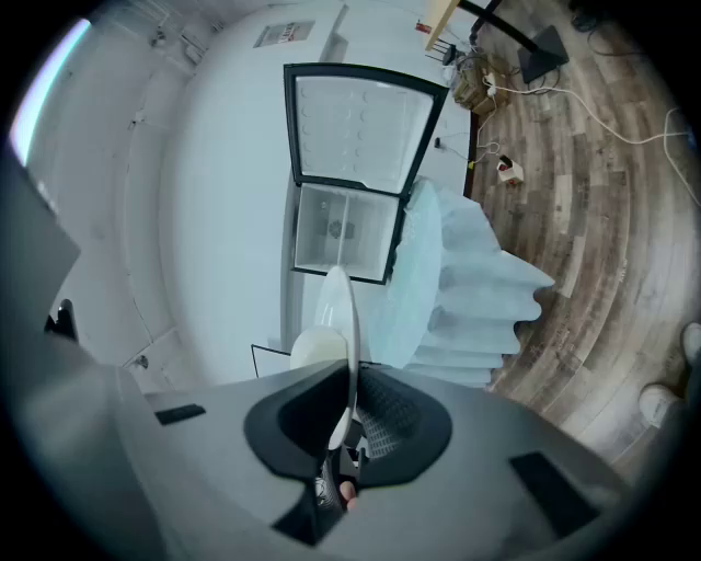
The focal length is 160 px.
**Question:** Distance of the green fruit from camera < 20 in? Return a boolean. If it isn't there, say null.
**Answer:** null

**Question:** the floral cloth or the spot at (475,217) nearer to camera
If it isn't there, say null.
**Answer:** null

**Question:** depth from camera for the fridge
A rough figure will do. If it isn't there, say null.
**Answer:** 34 in

